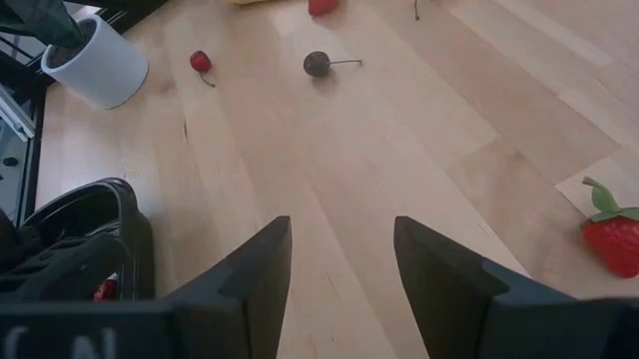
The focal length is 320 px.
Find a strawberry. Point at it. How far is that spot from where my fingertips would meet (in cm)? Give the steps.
Where the fingertips would meet: at (349, 235), depth: about 10.9 cm
Strawberry: at (614, 236), depth: about 16.6 cm
Ahead = object depth - fingertip depth = 16.6 - 10.9 = 5.7 cm
Right of the fingertips: about 14.3 cm
Down from the fingertips: about 1.1 cm
Total distance = sqrt(ahead^2 + right^2 + down^2) = sqrt(5.7^2 + 14.3^2 + 1.1^2) = 15.4 cm
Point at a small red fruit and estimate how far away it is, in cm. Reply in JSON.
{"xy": [201, 61], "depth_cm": 38.3}
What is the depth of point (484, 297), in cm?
6.0
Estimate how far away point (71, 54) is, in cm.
39.5
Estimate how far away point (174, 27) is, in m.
0.47
